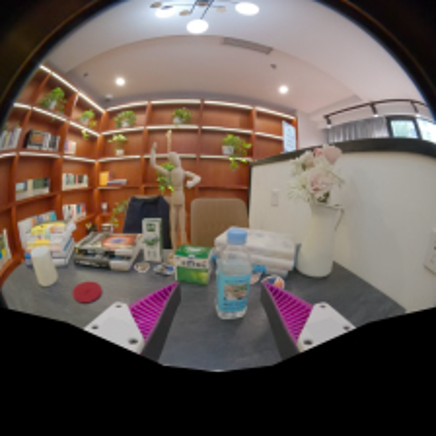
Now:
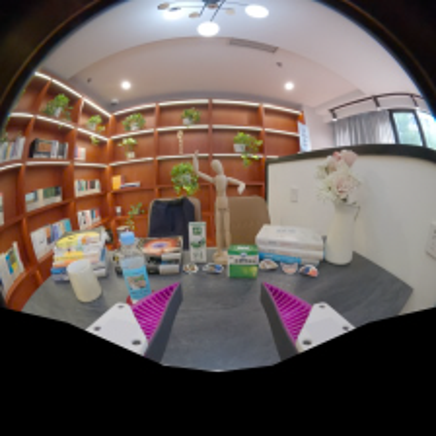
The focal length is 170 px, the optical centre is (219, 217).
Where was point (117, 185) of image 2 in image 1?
[104, 182]
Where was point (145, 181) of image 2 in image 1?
[131, 179]
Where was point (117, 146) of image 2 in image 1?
[107, 142]
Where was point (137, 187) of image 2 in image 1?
[123, 185]
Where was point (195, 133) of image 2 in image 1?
[185, 133]
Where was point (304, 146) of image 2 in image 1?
[289, 147]
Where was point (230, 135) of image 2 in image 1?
[220, 137]
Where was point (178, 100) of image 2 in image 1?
[170, 99]
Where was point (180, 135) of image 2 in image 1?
[169, 134]
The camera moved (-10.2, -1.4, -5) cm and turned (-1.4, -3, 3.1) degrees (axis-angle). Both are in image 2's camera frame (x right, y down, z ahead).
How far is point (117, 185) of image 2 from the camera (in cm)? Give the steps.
Same point in image 1: (104, 182)
Lens distortion: too large to triangulate
Depth: about 220.1 cm
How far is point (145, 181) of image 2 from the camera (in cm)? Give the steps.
Same point in image 1: (131, 179)
Lens distortion: too large to triangulate
Depth: about 236.8 cm
